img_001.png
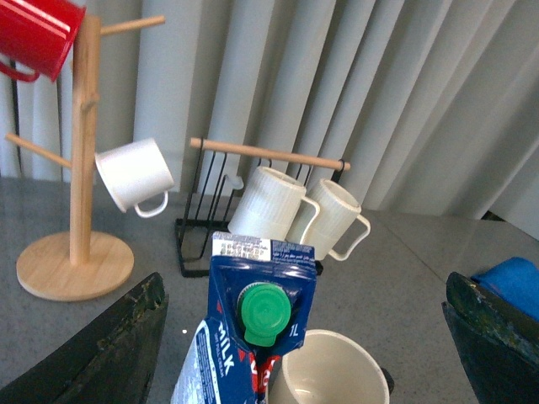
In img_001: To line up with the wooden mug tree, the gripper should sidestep left.
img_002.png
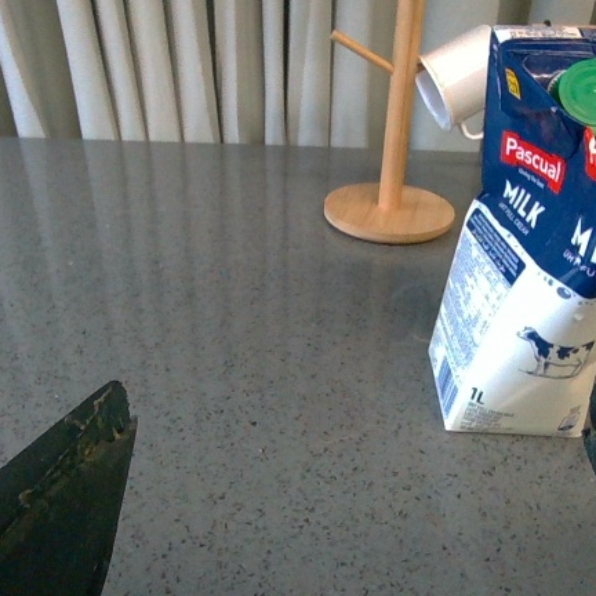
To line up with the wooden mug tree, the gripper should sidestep right.
